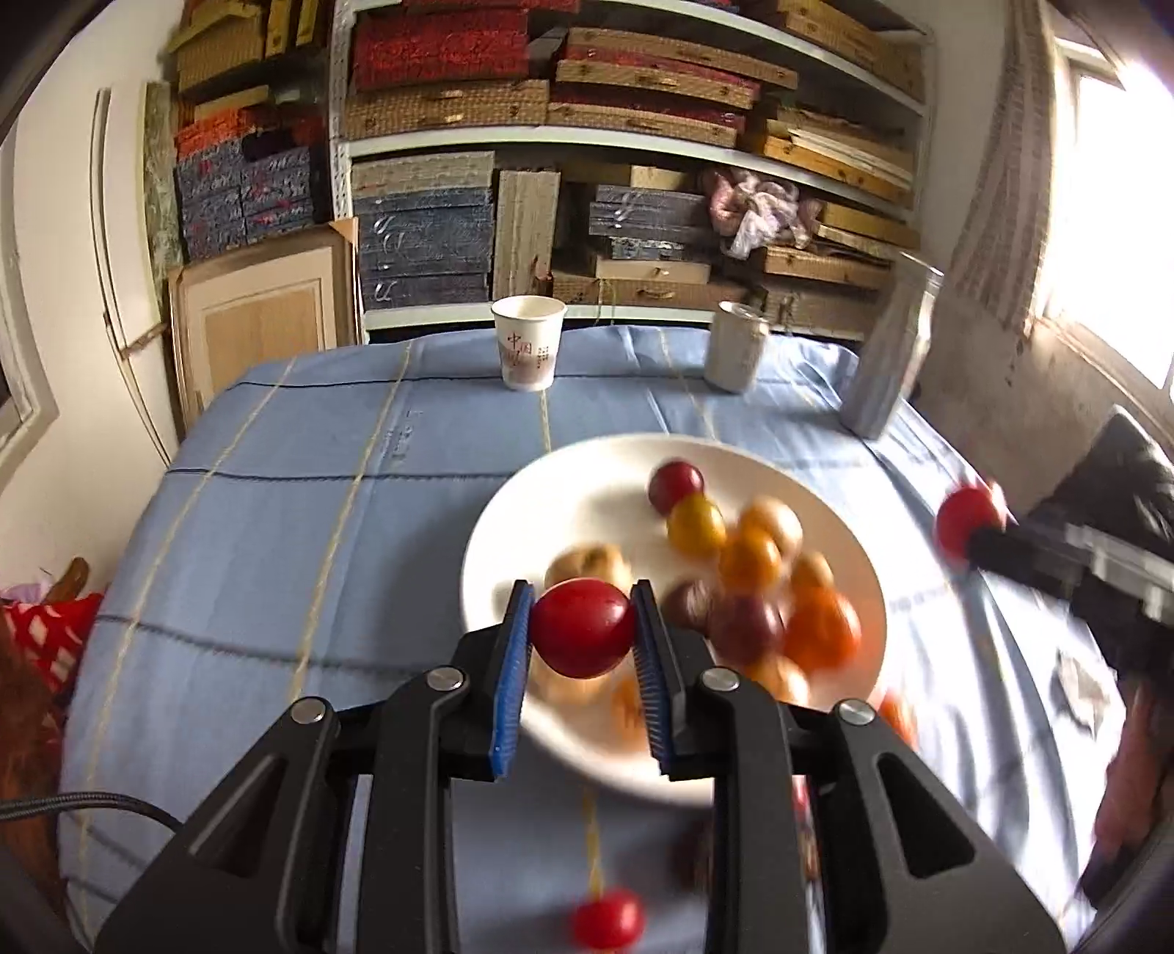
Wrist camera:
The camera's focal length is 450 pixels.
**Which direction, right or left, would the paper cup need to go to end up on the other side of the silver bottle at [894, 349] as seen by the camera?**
Right.

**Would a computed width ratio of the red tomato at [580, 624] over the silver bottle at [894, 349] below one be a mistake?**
No.

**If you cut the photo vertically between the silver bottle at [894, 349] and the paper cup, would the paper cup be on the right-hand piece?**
No.

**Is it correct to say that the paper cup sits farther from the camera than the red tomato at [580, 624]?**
Yes.

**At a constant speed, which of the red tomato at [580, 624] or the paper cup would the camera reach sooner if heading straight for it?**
The red tomato.

